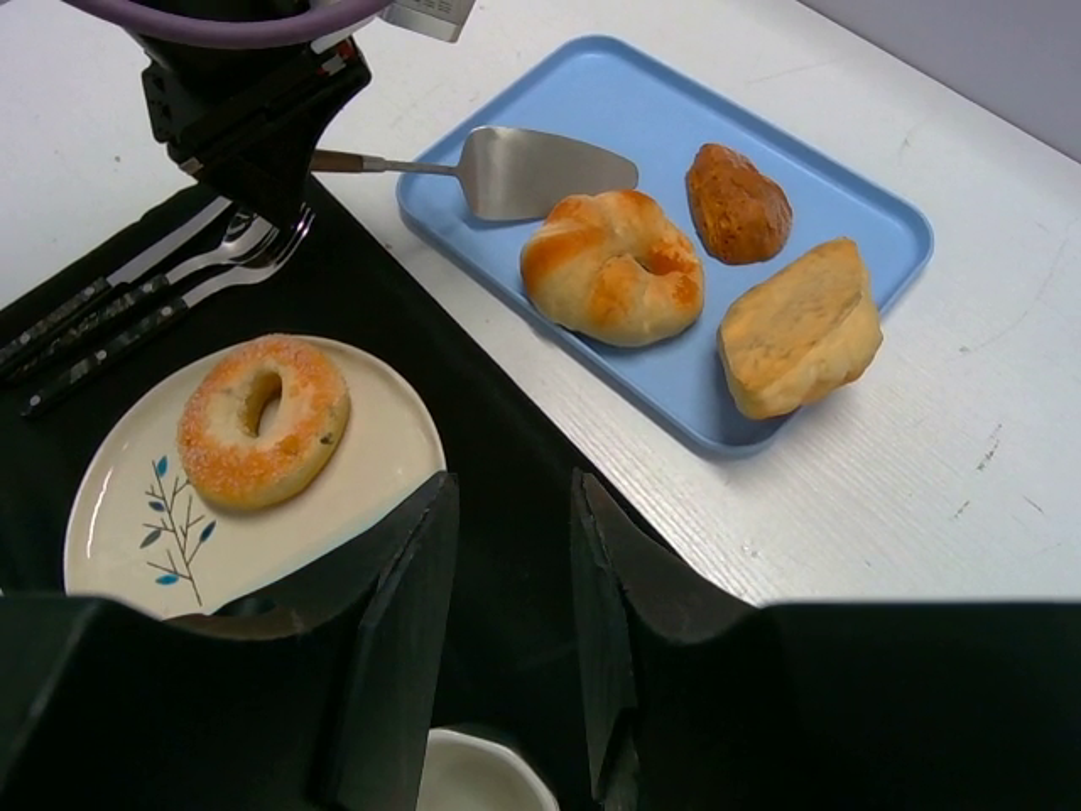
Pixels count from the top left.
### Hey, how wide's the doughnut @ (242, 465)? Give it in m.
0.096 m

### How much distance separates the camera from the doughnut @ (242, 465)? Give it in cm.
33.1 cm

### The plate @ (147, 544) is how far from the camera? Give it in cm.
35.2 cm

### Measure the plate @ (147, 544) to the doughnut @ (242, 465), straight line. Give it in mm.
79 mm

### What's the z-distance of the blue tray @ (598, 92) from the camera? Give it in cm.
49.5 cm

